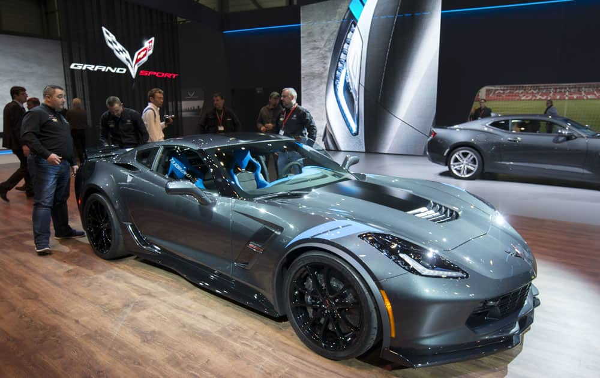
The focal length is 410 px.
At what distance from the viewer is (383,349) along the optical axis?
1.89 meters

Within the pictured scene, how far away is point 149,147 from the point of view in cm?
342

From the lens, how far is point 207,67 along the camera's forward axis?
45.9ft

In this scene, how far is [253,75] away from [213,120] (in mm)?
7549

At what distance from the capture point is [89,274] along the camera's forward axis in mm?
3355

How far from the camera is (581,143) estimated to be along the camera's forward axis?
609cm

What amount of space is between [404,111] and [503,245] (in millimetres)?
8502

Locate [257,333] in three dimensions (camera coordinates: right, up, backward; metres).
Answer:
(-0.25, -0.85, -2.43)

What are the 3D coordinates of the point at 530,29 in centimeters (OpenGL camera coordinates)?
(502, 349, -899)

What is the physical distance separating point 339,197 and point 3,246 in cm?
356

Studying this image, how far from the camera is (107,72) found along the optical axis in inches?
394

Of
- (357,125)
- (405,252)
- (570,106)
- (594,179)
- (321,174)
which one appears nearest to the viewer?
(405,252)

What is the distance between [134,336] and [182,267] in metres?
0.61

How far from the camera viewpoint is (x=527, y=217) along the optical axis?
4.79 meters

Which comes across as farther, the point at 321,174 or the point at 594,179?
the point at 594,179

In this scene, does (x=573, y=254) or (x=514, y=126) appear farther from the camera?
(x=514, y=126)

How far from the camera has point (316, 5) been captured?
11180 mm

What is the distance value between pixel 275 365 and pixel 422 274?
0.89 meters

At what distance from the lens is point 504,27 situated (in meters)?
9.24

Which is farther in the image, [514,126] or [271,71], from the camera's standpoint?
[271,71]

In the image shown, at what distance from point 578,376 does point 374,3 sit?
10.1m

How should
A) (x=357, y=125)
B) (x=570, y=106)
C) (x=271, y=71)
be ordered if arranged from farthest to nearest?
(x=271, y=71) → (x=357, y=125) → (x=570, y=106)

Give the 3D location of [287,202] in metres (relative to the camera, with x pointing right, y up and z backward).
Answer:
(-0.07, -0.08, -2.42)
